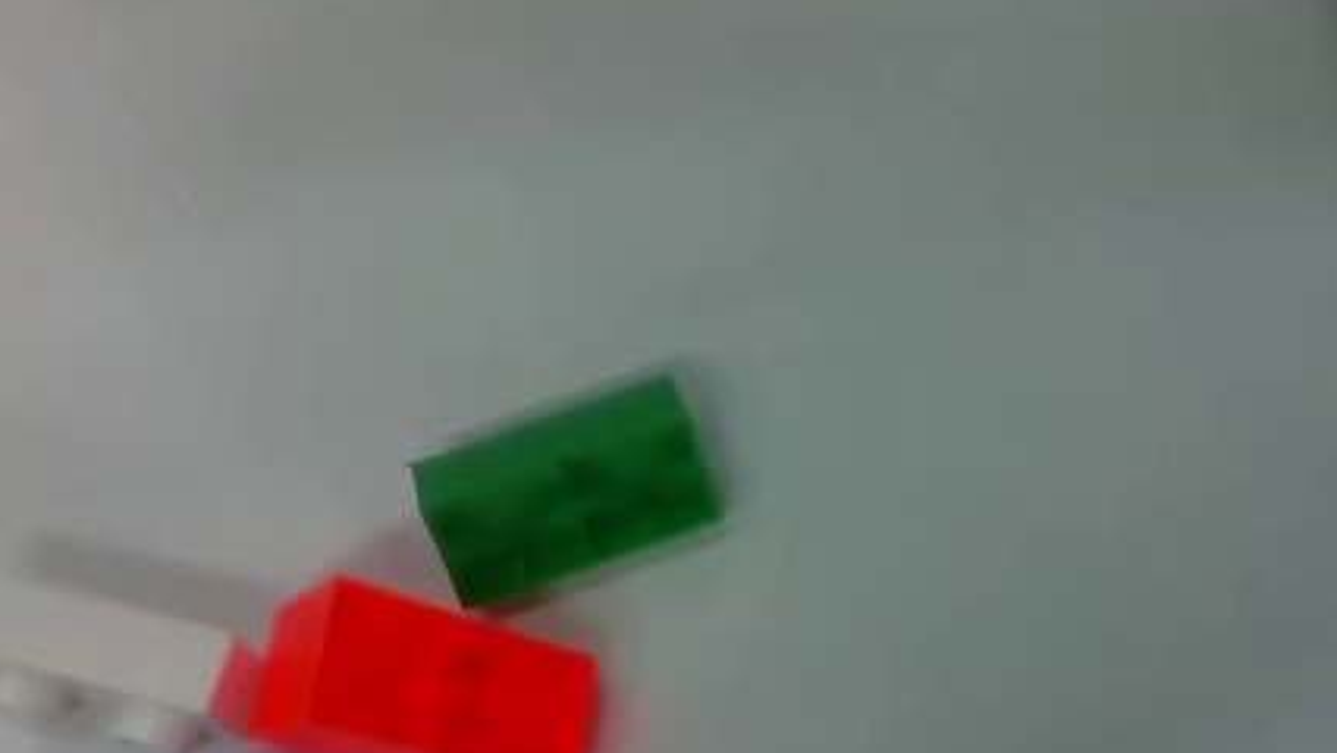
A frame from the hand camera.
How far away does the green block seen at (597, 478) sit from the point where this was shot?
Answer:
Around 21.4 cm.
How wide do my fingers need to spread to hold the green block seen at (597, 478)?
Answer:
Around 1.8 cm.
